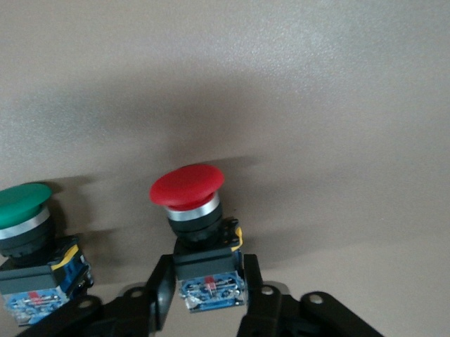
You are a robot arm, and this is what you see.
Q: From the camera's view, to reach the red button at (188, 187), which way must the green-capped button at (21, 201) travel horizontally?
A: Right.
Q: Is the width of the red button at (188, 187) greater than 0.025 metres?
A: Yep.
